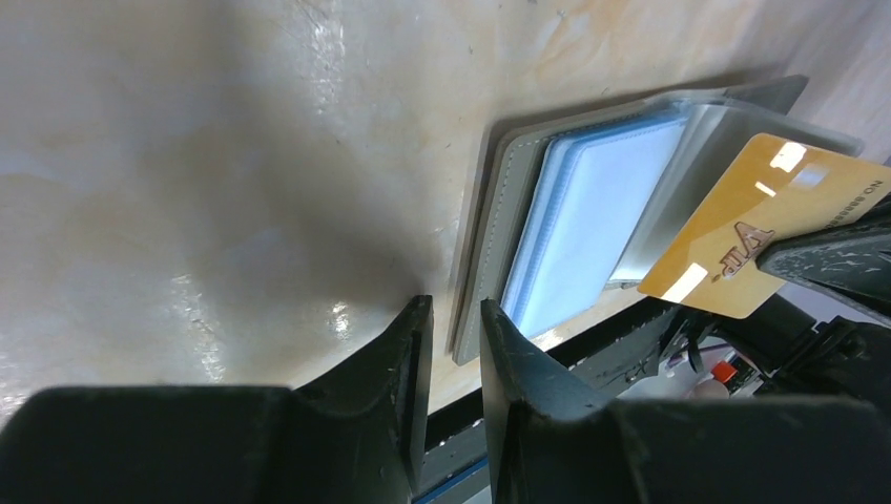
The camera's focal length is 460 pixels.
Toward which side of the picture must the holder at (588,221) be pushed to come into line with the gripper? left
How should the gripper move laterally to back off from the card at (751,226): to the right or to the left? left
